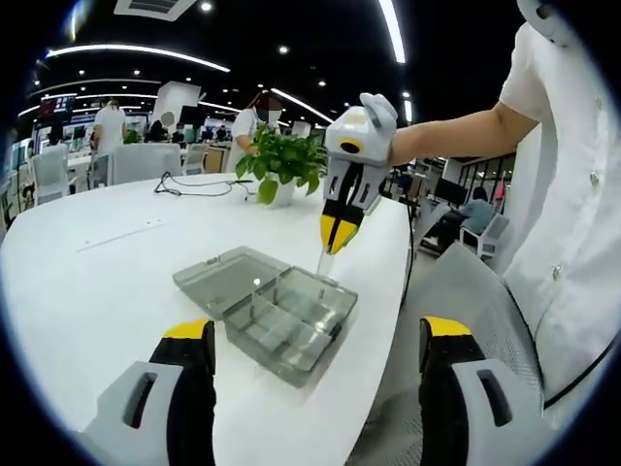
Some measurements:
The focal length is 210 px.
Is the spot at [162, 193] or is the spot at [180, 344] the farther one from the camera? The spot at [162, 193].
Quick check: how far is the spot at [162, 193] from the spot at [245, 358]? 742 millimetres.
The spot at [373, 310] vs the spot at [280, 184], which is nearer the lens? The spot at [373, 310].
Tell me the distance from the viewpoint to the spot at [245, 358]. 196 millimetres.
Where along the depth axis is the spot at [187, 280], counting from the camera? 251 millimetres.
If I'm looking through this camera, how far away is the spot at [344, 368]? 213 millimetres.
What distance is there between the spot at [180, 344] and the spot at [280, 184]? 693 millimetres.
Determine the distance from the spot at [187, 280] to the spot at [373, 310]. 307 millimetres.
